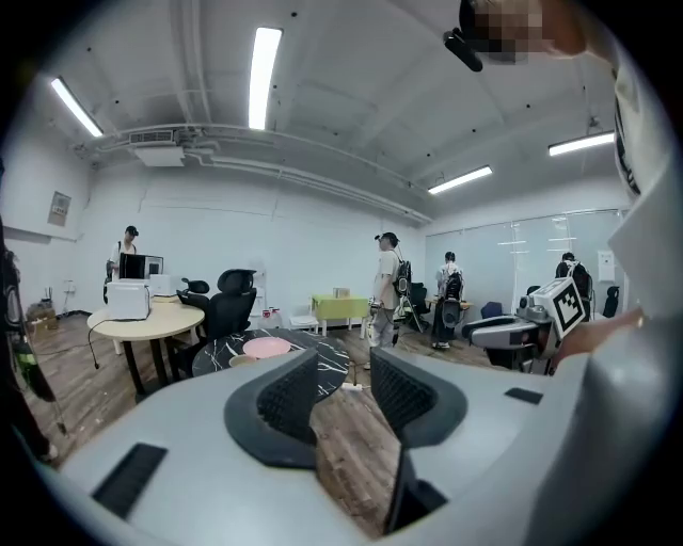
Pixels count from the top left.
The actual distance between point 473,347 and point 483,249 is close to 1.99 metres.
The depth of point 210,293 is 2.17 metres.
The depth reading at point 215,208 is 2.21 metres.
